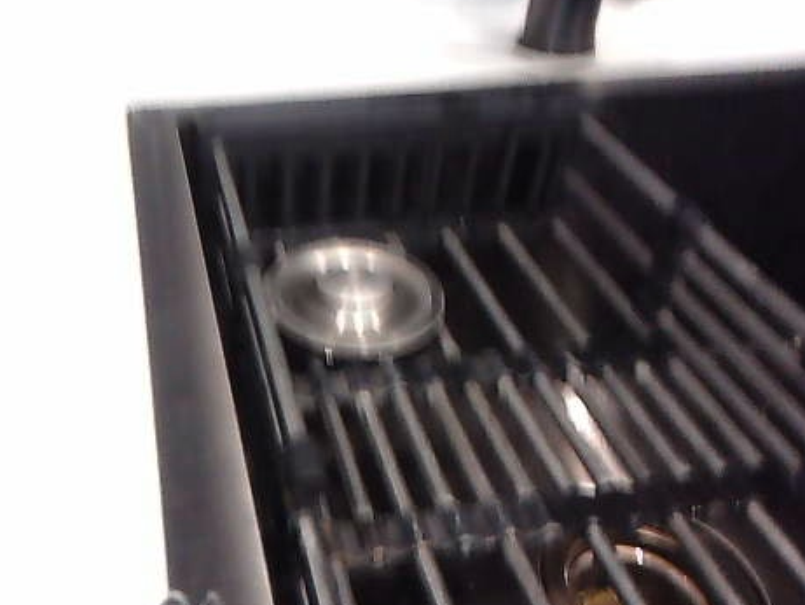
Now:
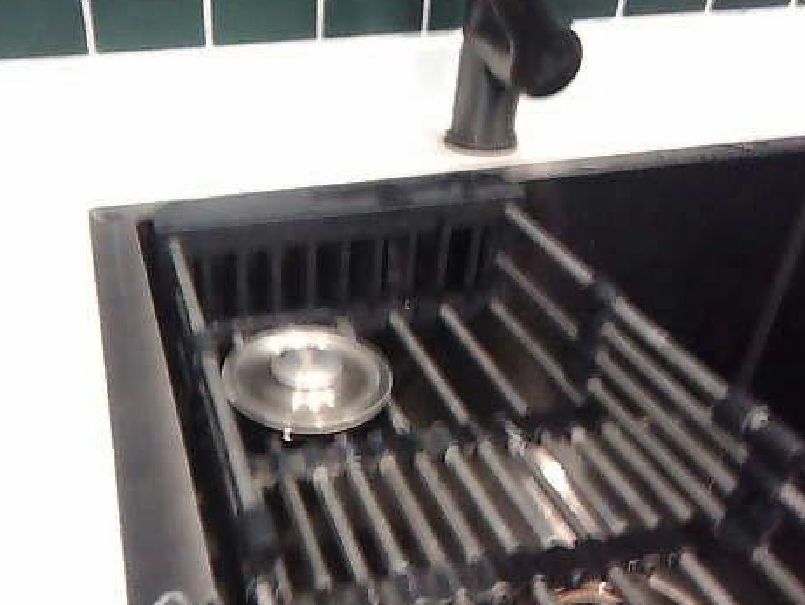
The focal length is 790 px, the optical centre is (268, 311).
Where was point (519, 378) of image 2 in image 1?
[580, 306]
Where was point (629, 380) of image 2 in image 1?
[705, 313]
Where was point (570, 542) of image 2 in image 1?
[628, 485]
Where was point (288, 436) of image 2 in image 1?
[331, 358]
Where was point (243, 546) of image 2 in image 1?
[286, 476]
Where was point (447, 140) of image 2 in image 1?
[519, 42]
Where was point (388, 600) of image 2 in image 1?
[431, 534]
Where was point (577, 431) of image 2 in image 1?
[641, 365]
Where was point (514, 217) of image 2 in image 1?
[588, 132]
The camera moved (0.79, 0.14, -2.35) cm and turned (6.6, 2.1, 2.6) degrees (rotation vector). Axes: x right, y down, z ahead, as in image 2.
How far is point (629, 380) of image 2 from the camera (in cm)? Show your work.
In image 1: (705, 313)
Lens distortion: small
With the camera's turn undone = (705, 313) rotated by (-6.6, -2.1, -2.6) degrees = (672, 385)
Disparity in x = 672 - 629 = 43 px
Pixels from centre = 672 - 268 = 404 px
Depth = (focal length × move right - pixels from centre × move ahead) / disparity = (790 × 0.79 - 404 × (-2.35)) / 43 = (624.1 - (-949.4)) / 43 = 1573.5 / 43 = 36.6 cm
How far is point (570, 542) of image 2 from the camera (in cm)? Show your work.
In image 1: (628, 485)
Lens distortion: small
With the camera's turn undone = (628, 485) rotated by (-6.6, -2.1, -2.6) degrees = (614, 563)
Disparity in x = 614 - 570 = 44 px
Pixels from centre = 614 - 268 = 346 px
Depth = (focal length × move right - pixels from centre × move ahead) / disparity = (790 × 0.79 - 346 × (-2.35)) / 44 = (624.1 - (-813.1)) / 44 = 1437.2 / 44 = 32.7 cm
